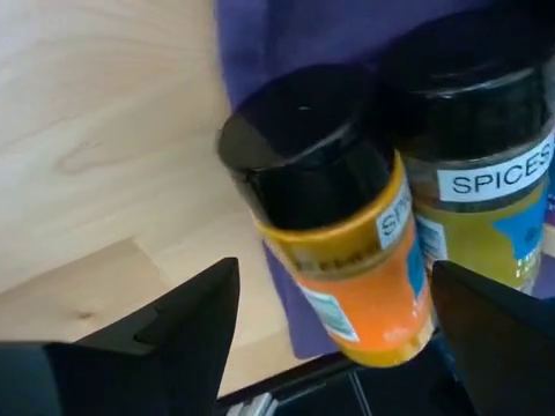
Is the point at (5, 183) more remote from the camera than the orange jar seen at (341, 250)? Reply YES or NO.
YES.
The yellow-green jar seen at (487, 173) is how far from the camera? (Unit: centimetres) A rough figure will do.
10 cm.
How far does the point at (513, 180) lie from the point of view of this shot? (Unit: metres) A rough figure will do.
0.10 m.
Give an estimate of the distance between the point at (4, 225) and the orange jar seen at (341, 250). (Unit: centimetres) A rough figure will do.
12 cm.
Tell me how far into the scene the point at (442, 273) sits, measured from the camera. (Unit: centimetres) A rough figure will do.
10 cm.
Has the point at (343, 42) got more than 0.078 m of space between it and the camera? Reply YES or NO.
YES.
